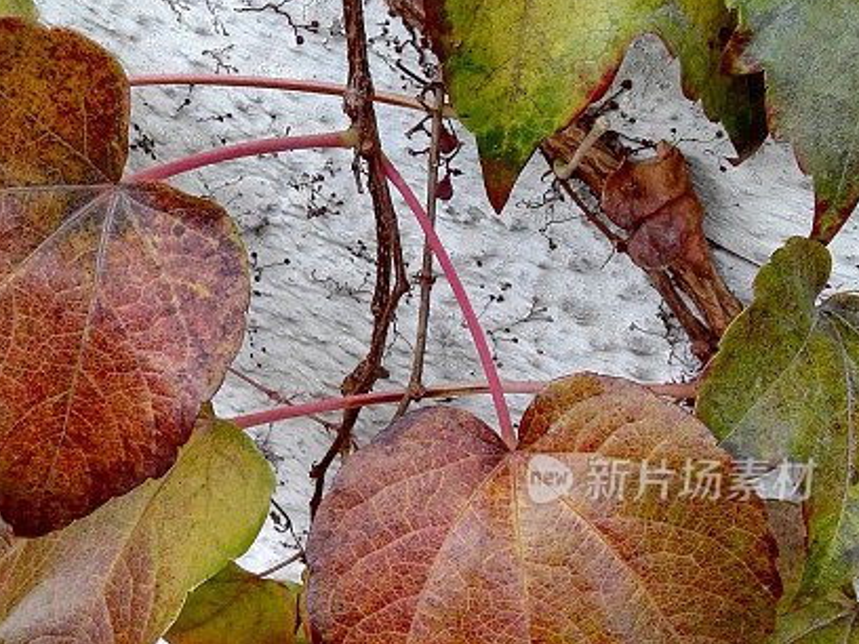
How broad is the vine stem seen at 424,396 in mm? Number only.
3
Longest visible extent of the vine stem seen at 424,396 in mm? Number only.
107
Estimate, in the real 3D scene, the distance from the vine stem seen at 424,396 to the green leaf seen at 89,586. Answer in mm. Number only.
94
